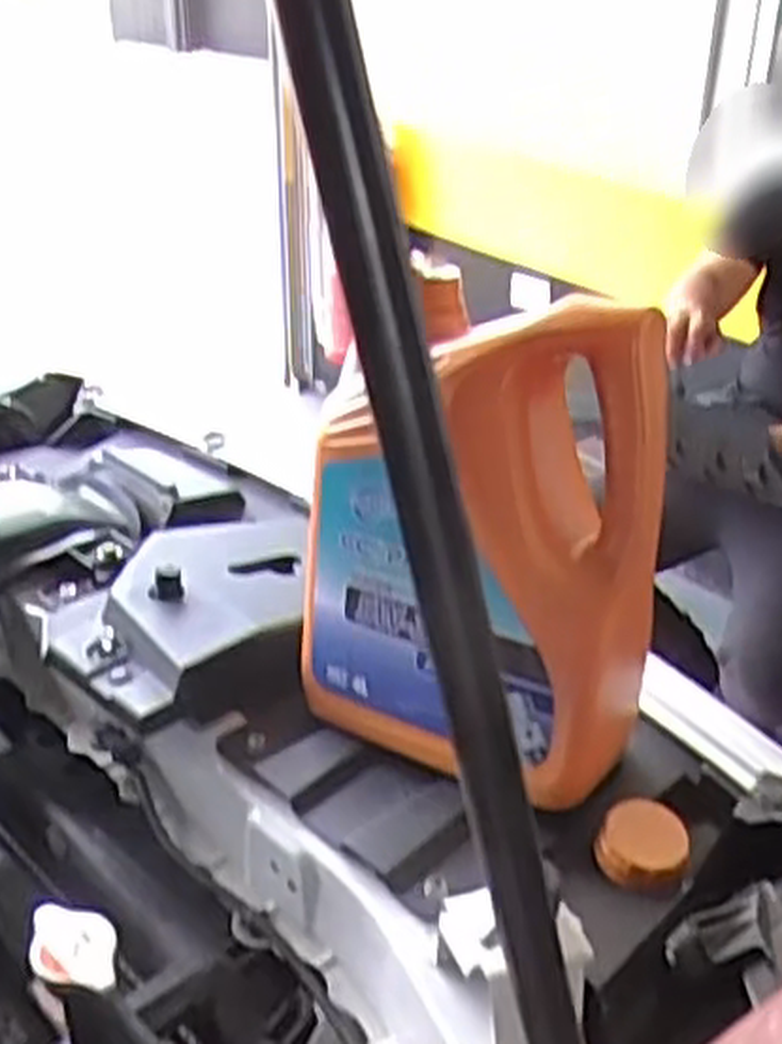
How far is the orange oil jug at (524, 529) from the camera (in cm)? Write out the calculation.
Edges: (587, 294), (538, 810)
Real size ≈ 30.4 cm
Size in the image = sqrt((587 - 538)^2 + (810 - 294)^2) = 518 px
Focal length ≈ 1150 px
Depth = focal length * real size / size in the image = 1150 * 30.4 / 518 = 67.5 cm
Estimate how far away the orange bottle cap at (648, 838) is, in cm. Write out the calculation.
Edges: (594, 843), (691, 843)
Real size ≈ 5.7 cm
Size in the image = 691 - 594 = 97 px
Depth = focal length * real size / size in the image = 1150 * 5.7 / 97 = 67.6 cm
